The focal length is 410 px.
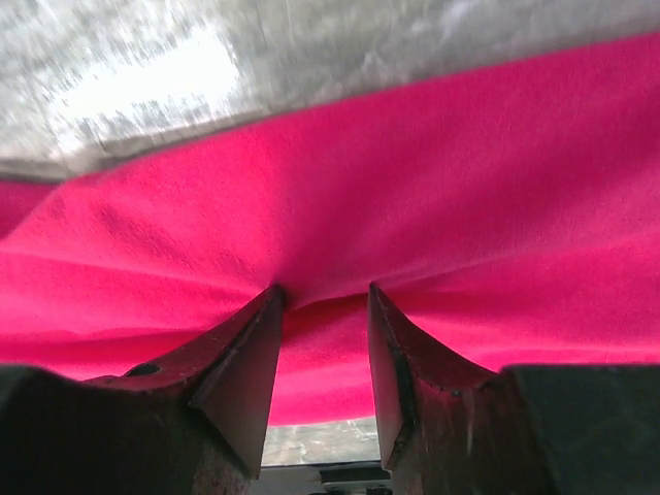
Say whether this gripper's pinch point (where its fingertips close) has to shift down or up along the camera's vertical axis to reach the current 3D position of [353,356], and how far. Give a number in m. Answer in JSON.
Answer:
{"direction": "down", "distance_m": 0.030}

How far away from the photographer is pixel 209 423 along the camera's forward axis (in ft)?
0.227

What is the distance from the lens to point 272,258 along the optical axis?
13.9cm

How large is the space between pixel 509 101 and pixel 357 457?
28.6 cm

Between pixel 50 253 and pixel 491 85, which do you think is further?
pixel 50 253

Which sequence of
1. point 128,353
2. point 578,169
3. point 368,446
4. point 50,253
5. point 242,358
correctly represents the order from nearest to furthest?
1. point 242,358
2. point 578,169
3. point 50,253
4. point 128,353
5. point 368,446

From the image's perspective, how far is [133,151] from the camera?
11.2 centimetres

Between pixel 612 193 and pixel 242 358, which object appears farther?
pixel 612 193

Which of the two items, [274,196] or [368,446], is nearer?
[274,196]

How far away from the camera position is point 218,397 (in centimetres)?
7.4

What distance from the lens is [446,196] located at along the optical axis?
0.396ft

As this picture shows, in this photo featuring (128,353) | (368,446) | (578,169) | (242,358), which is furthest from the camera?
(368,446)

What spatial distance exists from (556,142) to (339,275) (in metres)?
0.079

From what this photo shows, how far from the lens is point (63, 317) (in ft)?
0.529

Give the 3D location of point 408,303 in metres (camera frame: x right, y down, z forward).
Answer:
(0.027, 0.022, 0.155)

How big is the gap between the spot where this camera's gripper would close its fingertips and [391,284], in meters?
0.025

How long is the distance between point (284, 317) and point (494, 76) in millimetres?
114

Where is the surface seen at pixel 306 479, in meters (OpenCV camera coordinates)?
(-0.027, 0.199, 0.342)

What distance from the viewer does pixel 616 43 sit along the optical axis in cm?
9.0

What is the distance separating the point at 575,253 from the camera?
13.9 cm

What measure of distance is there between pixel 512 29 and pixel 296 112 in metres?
0.053

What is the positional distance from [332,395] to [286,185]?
0.140 metres

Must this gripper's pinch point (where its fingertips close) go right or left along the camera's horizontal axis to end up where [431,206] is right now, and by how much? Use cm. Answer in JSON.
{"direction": "right", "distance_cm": 3.4}

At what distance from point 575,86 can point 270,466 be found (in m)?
0.335

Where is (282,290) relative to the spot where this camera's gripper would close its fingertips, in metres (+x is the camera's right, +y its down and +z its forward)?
(-0.015, -0.002, 0.001)

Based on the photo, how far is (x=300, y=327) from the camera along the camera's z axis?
16.6cm

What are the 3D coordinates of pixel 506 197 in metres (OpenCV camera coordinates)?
(0.051, -0.014, 0.121)
